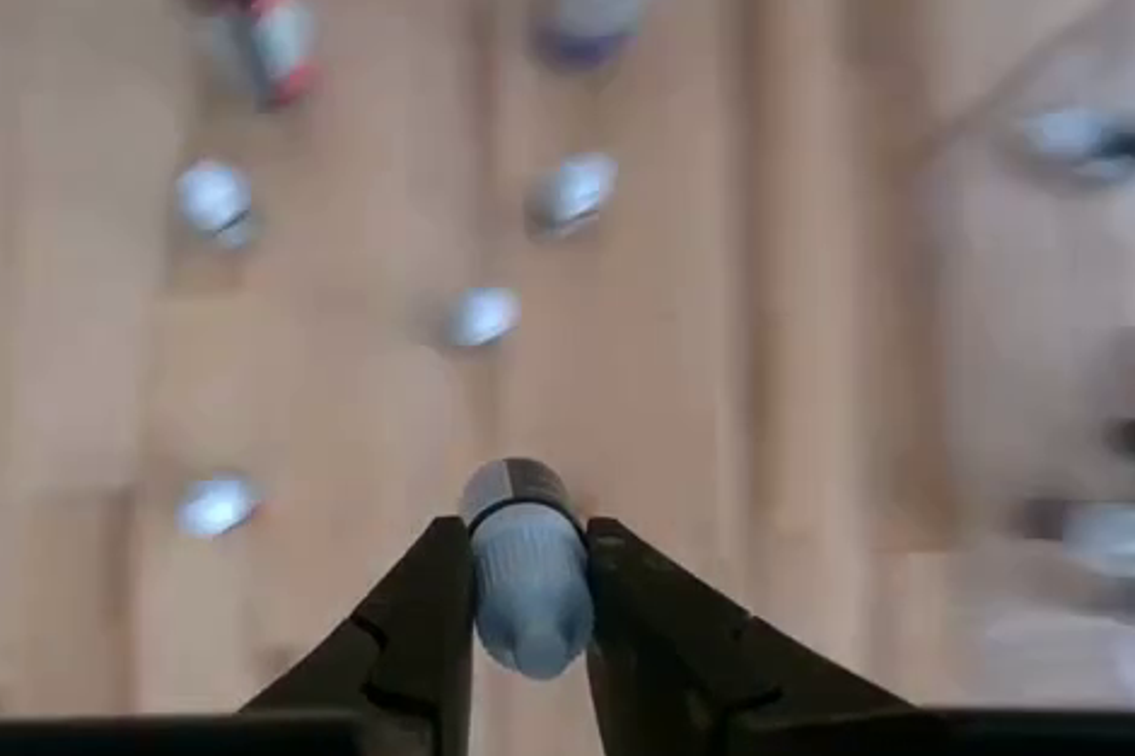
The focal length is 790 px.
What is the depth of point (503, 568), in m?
0.097
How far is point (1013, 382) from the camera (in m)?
0.298
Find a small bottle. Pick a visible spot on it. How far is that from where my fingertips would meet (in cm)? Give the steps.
Where the fingertips would meet: at (532, 548), depth ≈ 10.9 cm
Small bottle: at (585, 22), depth ≈ 26.5 cm
Ahead = object depth − fingertip depth = 26.5 − 10.9 = 15.6 cm
Right of the fingertips ≈ 3.3 cm
Down from the fingertips ≈ -15.2 cm
Distance = √(ahead² + right² + down²) = √(15.6² + 3.3² + (-15.2)²) = 22.0 cm
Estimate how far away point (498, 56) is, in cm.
29.4
